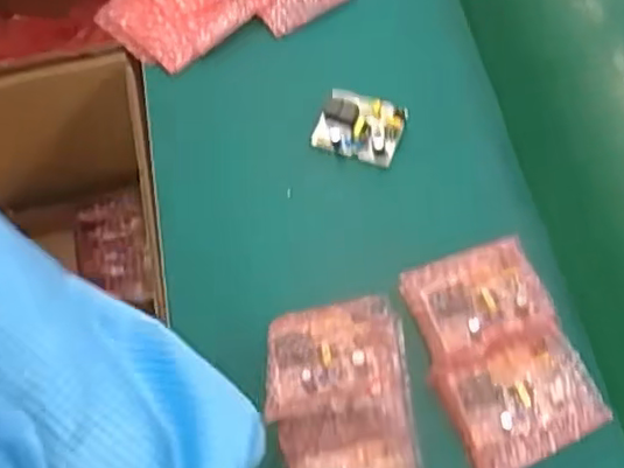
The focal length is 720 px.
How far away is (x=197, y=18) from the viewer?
2.511 ft

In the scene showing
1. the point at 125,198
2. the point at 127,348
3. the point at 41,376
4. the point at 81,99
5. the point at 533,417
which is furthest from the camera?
the point at 125,198

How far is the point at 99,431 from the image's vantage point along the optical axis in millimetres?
391

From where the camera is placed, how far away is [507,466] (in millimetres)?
522

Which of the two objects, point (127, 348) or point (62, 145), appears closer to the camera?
point (127, 348)

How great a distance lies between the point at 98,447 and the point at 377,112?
43.0 centimetres

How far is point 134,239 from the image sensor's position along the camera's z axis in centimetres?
96.4

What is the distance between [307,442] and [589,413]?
216mm

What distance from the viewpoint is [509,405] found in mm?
535

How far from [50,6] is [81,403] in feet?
4.303

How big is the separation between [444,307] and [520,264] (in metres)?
0.072

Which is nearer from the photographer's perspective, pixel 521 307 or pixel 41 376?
pixel 41 376

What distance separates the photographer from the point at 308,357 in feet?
1.903

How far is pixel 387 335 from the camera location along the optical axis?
23.39 inches

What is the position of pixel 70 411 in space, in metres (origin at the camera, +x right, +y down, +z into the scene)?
(-0.123, 0.090, 0.385)

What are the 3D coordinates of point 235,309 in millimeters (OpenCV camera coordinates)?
(-107, 105, 1028)

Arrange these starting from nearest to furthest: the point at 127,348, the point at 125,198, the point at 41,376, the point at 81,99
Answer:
the point at 41,376, the point at 127,348, the point at 81,99, the point at 125,198

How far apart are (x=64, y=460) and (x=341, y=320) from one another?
0.858 ft

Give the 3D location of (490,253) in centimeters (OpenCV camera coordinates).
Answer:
(15.2, 1.7, 60.3)

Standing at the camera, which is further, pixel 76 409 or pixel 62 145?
pixel 62 145

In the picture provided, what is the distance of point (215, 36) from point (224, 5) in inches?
1.39

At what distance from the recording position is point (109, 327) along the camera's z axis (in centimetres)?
44.1

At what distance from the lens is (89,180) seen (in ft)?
3.029
